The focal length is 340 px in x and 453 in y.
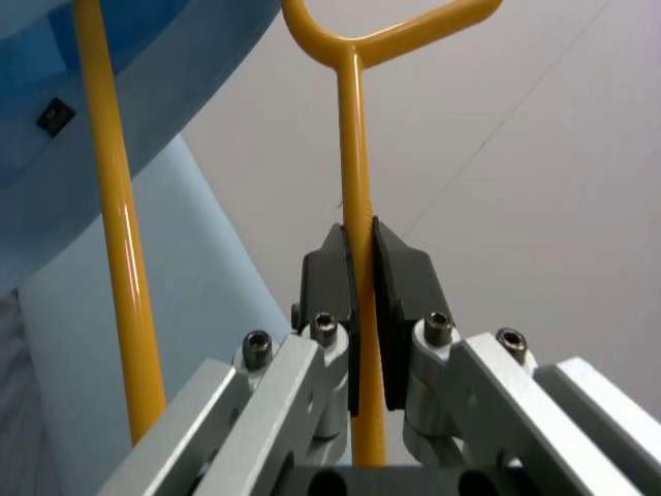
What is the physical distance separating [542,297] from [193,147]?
0.784m

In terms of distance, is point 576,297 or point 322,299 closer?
point 322,299

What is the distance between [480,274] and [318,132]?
41.5 centimetres

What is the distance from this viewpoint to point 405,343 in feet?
0.304

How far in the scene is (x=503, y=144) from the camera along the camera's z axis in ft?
2.262

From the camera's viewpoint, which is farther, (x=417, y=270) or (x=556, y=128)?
(x=556, y=128)

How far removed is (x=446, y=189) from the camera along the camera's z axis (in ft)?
2.234

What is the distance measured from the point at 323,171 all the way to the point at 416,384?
0.677 meters

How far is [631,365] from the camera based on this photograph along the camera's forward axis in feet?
1.788

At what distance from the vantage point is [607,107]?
66.7cm

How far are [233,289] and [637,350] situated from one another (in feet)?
2.270

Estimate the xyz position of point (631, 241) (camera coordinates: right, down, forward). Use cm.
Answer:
(54.8, -1.1, 59.9)

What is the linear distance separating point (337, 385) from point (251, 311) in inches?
20.88

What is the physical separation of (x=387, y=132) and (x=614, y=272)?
1.517 ft

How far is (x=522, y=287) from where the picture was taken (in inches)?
23.91

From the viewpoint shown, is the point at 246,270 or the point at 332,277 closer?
the point at 332,277

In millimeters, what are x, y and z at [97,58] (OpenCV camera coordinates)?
(-91, -57, 130)

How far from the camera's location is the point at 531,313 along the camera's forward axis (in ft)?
1.946

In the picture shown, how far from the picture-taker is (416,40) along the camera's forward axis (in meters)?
0.153

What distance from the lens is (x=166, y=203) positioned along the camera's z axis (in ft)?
2.261

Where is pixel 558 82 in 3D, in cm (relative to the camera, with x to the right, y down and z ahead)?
(48.5, -26.5, 69.9)
